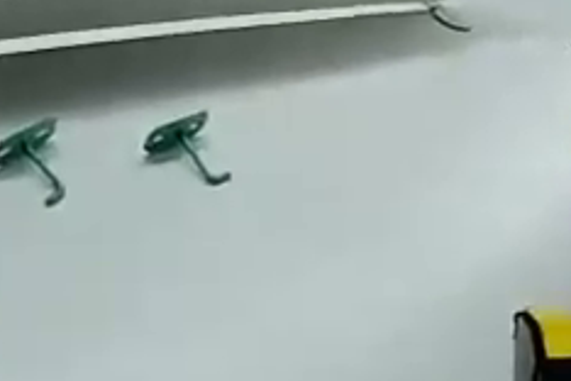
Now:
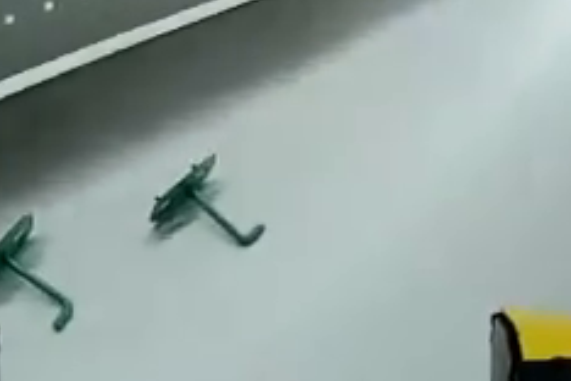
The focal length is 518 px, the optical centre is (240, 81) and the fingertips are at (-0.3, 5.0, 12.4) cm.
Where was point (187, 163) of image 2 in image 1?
[181, 113]
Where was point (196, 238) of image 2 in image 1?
[176, 170]
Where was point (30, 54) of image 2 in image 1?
[83, 18]
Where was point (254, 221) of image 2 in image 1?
[225, 170]
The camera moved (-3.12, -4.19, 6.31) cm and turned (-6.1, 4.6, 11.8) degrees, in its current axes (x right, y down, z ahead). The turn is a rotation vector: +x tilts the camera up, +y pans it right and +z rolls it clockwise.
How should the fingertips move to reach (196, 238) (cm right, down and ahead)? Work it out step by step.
Match in image 1: (176, 170)
Lens distortion: small
Corrected for the turn = (176, 170) rotated by (6.1, -4.6, -11.8) degrees = (149, 130)
Parallax in y = 130 − 238 = -108 px
Pixels from centre = 130 − 81 = 49 px
Depth = (focal length × move down − pixels from centre × move ahead) ÷ parallax = (518 × (-4.19) − 49 × 6.31) ÷ (-108) = (-2170.42 − 309.19) ÷ (-108) = -2479.61 ÷ (-108) = 23.0 cm
Right of the camera ≈ -2.0 cm
Down from the camera ≈ 7.2 cm
From the fingertips = (right, down, depth) − fingertips = (-2.0, 7.2, 23.0) − (-0.3, 5.0, 12.4) = (-1.7, 2.2, 10.6) cm
Between the fingers? no
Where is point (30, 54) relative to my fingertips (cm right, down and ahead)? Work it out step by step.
Match in image 1: (83, 18)
Lens distortion: significant, but it mostly cancels in the depth
Corrected for the turn = (83, 18) rotated by (6.1, -4.6, -11.8) degrees = (18, -2)
Parallax in y = -2 − 54 = -56 px
Pixels from centre = -2 − 81 = -83 px
Depth = (focal length × move down − pixels from centre × move ahead) ÷ parallax = (518 × (-4.19) − (-83) × 6.31) ÷ (-56) = (-2170.42 − (-523.73)) ÷ (-56) = -1646.69 ÷ (-56) = 29.4 cm
Right of the camera ≈ -12.7 cm
Down from the camera ≈ -1.6 cm
From the fingertips = (right, down, depth) − fingertips = (-12.7, -1.6, 29.4) − (-0.3, 5.0, 12.4) = (-12.4, -6.6, 17.0) cm
Between the fingers? no
